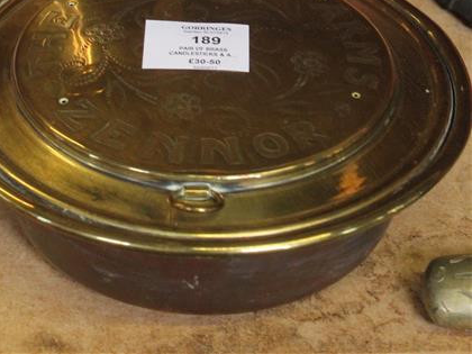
How far back from the lens is the warming pan body located at (205, 270)? Around 732 millimetres.
